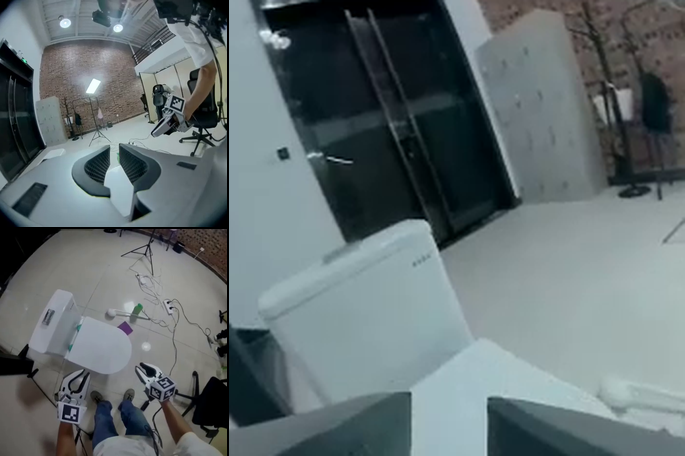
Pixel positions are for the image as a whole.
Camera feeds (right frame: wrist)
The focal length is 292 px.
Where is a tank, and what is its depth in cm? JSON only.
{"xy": [361, 302], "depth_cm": 52.7}
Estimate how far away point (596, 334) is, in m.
1.065
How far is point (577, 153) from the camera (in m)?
2.540
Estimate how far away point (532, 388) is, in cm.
46.8
